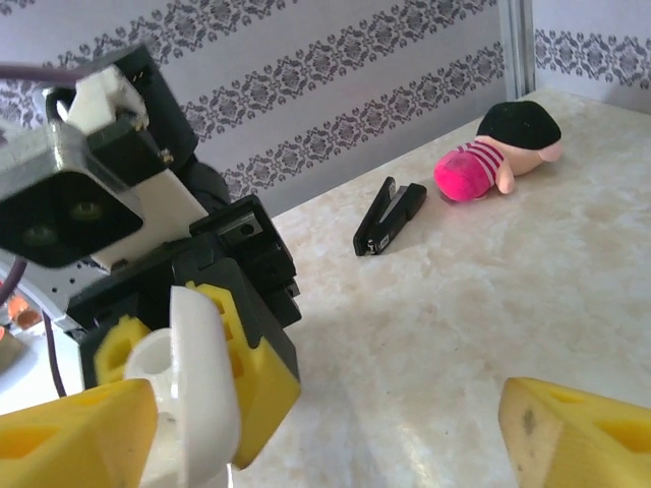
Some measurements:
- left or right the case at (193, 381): left
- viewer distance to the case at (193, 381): 3.9in
